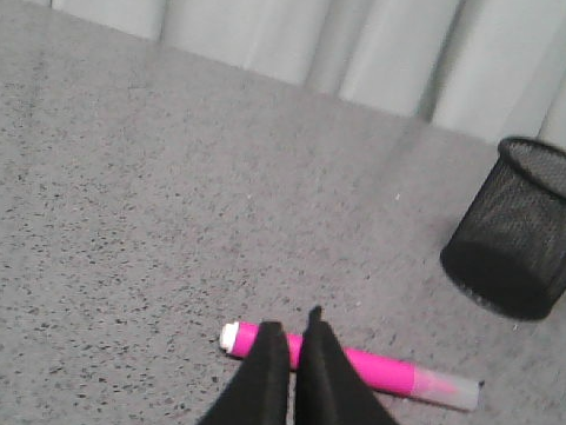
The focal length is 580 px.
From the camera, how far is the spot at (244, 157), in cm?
~45.0cm

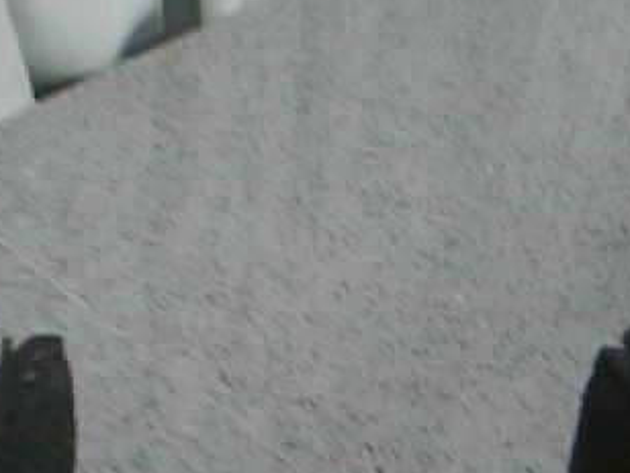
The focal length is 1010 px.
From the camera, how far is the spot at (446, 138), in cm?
~43.0cm

